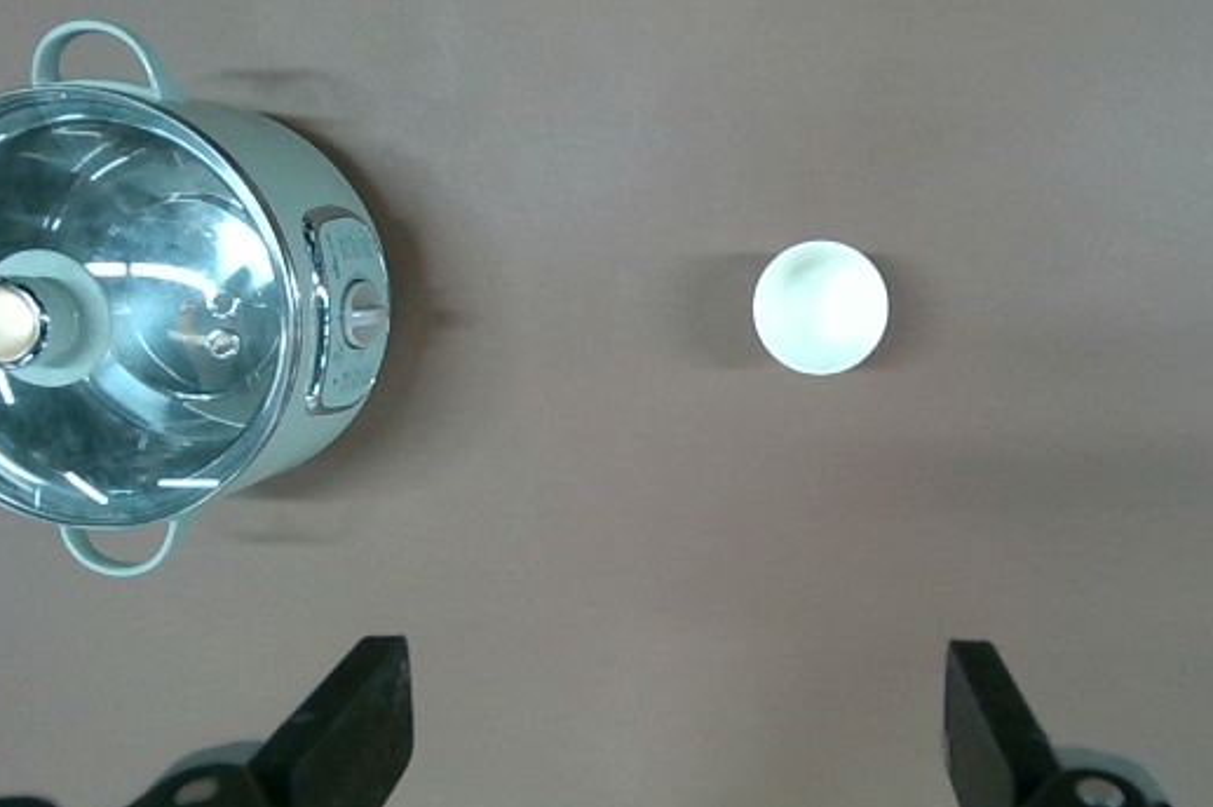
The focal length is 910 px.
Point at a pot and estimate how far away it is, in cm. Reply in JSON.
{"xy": [181, 275], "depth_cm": 56.4}
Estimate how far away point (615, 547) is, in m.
0.631
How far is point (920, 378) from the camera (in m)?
0.607
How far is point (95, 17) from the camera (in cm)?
59.9
